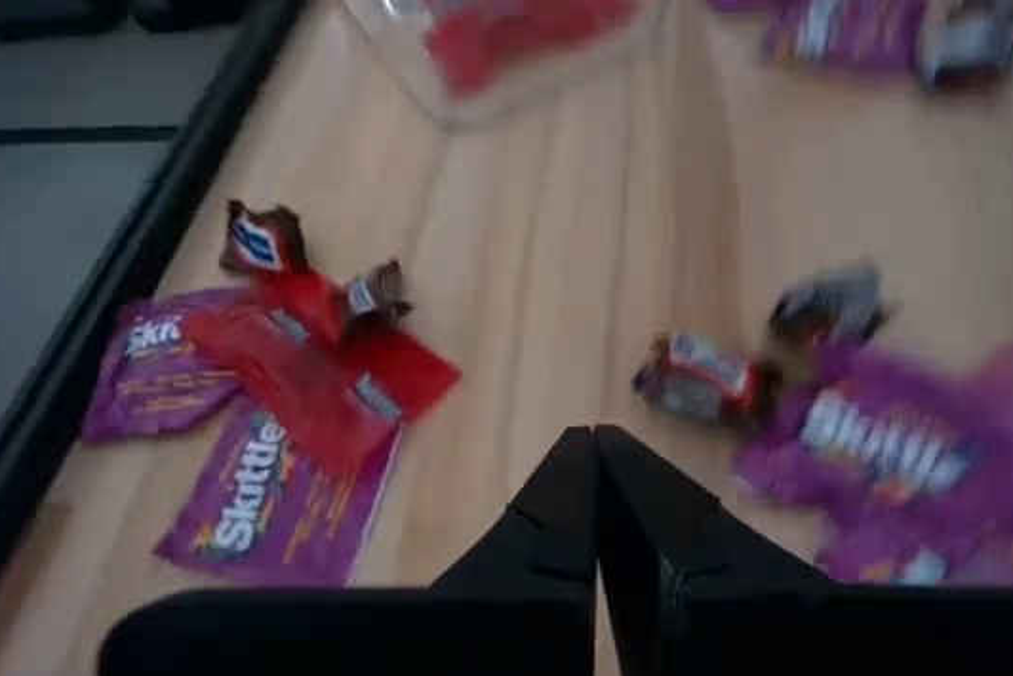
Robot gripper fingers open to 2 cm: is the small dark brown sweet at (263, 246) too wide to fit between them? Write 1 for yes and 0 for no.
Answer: 1
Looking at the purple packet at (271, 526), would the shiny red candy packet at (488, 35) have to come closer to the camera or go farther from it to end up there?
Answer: closer
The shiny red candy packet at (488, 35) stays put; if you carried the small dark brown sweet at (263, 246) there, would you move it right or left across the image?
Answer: right
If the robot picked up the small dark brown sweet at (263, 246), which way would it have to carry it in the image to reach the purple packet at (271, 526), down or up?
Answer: down
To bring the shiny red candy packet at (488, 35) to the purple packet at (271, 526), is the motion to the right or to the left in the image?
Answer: left
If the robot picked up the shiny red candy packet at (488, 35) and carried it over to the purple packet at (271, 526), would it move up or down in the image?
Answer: down
